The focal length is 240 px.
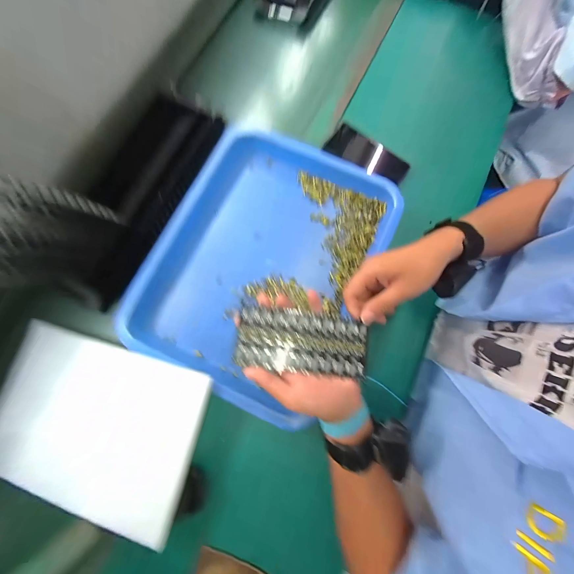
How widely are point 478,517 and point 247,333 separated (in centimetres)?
27.4

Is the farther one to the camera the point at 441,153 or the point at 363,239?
the point at 441,153

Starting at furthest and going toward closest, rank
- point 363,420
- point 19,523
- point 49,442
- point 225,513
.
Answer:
point 19,523
point 225,513
point 49,442
point 363,420

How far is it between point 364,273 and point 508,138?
0.69m

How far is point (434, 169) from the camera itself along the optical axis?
27.35 inches

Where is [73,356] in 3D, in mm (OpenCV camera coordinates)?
(-364, 119, 418)

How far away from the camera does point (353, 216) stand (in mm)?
446

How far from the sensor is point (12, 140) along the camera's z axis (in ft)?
1.21

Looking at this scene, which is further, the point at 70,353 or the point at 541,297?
the point at 70,353

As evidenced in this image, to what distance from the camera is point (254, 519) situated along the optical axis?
1.330 feet

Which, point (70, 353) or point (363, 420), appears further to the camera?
point (70, 353)

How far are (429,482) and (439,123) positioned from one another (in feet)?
2.42

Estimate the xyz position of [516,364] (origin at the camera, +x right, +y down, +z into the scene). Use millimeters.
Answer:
(228, 77, 243)

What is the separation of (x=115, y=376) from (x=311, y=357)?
36.5cm

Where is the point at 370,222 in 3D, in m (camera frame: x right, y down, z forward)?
(0.153, -0.117, 0.446)

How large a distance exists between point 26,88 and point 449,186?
1037mm

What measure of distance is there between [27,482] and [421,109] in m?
0.99

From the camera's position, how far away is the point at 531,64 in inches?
18.27

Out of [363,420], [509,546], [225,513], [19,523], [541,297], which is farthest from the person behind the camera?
[19,523]

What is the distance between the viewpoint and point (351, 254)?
42.9cm

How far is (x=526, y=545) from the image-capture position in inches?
6.91

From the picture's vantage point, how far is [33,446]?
34.1cm

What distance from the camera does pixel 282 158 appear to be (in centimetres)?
45.6
